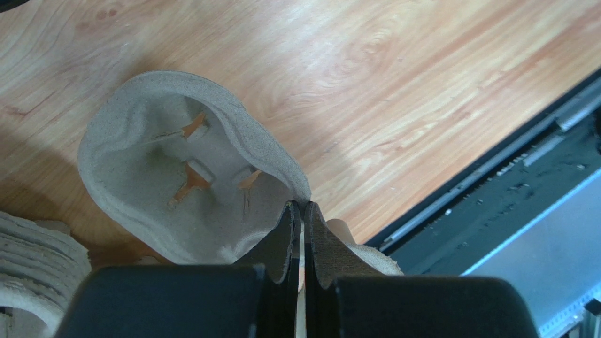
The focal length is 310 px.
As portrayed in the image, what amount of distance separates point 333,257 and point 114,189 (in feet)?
0.43

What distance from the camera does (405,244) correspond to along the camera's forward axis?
33.3 cm

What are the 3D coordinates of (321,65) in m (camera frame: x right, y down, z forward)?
(0.012, -0.074, 0.213)

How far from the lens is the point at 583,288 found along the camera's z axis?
0.57 meters

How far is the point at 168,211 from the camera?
0.575ft

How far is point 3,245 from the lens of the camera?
135 mm

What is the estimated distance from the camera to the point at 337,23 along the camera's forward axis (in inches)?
8.01

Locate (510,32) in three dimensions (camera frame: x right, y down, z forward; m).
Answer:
(0.175, -0.118, 0.256)

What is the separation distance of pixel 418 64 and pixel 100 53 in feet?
0.71

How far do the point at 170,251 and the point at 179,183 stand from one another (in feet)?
0.13

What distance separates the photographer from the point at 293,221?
0.11 m

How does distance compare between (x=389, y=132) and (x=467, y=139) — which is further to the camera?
(x=467, y=139)

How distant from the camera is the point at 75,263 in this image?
16.2 centimetres

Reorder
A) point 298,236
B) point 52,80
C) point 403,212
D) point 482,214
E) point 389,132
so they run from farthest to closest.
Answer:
1. point 482,214
2. point 403,212
3. point 389,132
4. point 52,80
5. point 298,236

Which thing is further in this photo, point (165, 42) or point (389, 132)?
point (389, 132)

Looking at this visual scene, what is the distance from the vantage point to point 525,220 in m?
0.39

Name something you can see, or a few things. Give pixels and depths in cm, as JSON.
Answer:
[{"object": "carrier", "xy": [162, 148], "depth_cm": 17.5}]

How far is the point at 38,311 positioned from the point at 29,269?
0.75 inches
